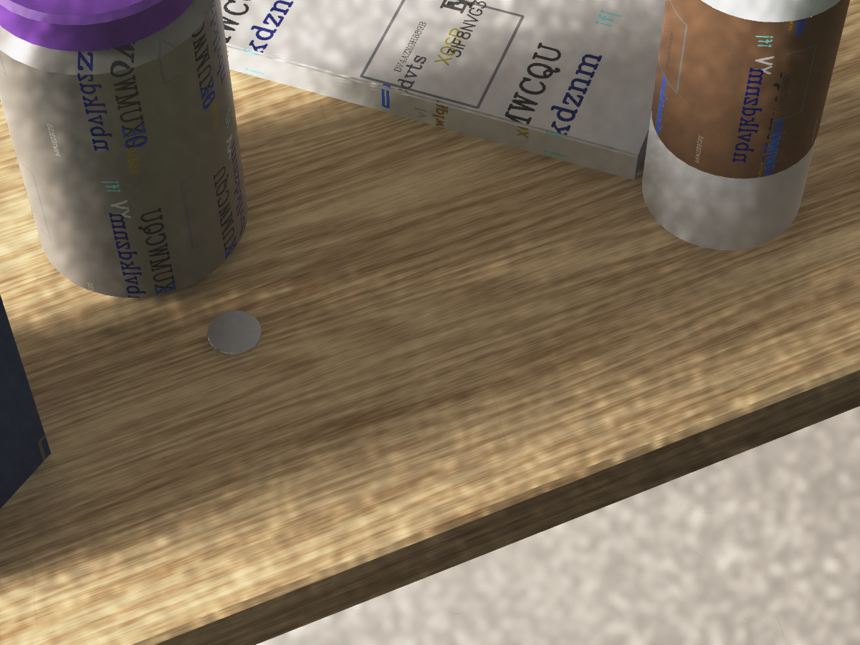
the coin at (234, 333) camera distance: 64.4 cm
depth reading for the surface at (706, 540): 151.3 cm
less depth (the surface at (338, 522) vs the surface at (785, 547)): The surface at (338, 522)
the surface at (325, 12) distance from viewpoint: 72.5 cm
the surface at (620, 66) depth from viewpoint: 70.6 cm
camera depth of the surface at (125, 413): 62.6 cm
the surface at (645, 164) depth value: 67.6 cm
